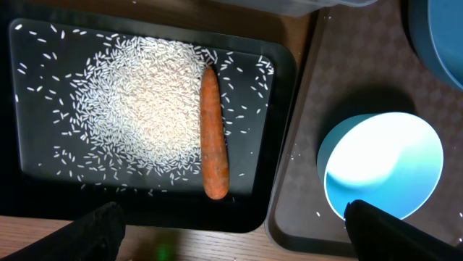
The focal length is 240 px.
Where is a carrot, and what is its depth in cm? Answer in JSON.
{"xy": [214, 162], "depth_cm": 22.9}
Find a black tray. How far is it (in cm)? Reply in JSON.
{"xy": [36, 196], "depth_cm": 24.6}
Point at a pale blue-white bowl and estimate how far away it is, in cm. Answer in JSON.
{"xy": [380, 159], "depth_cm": 26.7}
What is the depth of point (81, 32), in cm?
21.3
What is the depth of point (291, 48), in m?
0.233
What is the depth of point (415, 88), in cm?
25.3
